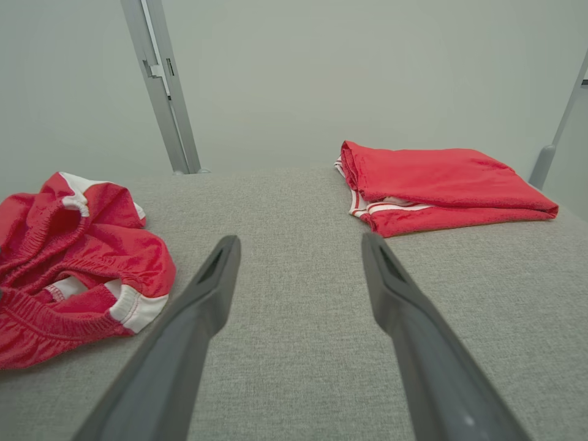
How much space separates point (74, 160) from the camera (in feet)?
2.538

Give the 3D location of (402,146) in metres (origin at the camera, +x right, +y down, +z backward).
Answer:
(0.286, -0.196, -0.798)

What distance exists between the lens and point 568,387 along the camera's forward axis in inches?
7.12

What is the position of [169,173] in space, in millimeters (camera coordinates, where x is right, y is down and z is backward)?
(-335, -128, -809)

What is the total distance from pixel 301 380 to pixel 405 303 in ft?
0.458

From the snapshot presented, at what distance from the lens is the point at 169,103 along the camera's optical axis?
70.9 cm

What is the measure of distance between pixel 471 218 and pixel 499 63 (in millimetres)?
609

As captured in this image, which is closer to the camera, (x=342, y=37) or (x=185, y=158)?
(x=342, y=37)

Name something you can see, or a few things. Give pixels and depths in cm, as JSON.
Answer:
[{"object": "grey metal post", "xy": [162, 85], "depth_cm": 68.5}]

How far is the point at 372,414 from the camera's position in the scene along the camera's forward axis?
0.572 ft

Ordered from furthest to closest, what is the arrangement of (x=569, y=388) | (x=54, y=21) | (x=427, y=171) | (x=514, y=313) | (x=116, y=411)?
(x=54, y=21), (x=427, y=171), (x=514, y=313), (x=569, y=388), (x=116, y=411)

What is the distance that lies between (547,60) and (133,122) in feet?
3.300

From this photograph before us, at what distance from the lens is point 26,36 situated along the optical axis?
611 millimetres

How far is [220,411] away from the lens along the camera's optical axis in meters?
0.177

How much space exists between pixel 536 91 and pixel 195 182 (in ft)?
2.773

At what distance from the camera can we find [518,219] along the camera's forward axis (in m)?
0.320

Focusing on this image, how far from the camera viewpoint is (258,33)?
0.638 meters

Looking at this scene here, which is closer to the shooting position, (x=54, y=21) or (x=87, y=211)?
(x=87, y=211)
